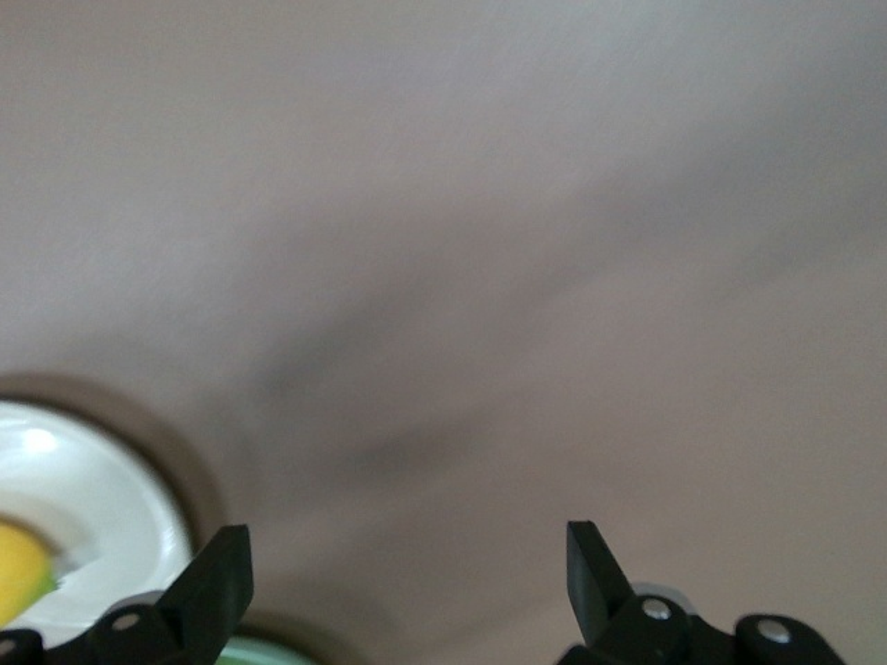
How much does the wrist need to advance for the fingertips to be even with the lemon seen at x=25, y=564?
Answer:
Approx. 13.5cm.
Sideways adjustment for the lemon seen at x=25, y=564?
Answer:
Around 23.0cm left.
